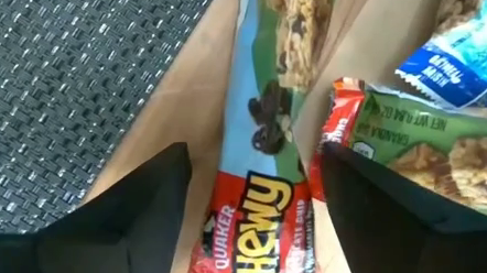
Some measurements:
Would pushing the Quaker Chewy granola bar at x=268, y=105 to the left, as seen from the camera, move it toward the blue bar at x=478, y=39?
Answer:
no
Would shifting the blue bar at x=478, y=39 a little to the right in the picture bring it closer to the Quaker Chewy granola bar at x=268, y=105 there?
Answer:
no
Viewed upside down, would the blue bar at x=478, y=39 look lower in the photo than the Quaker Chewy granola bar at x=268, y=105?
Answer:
yes
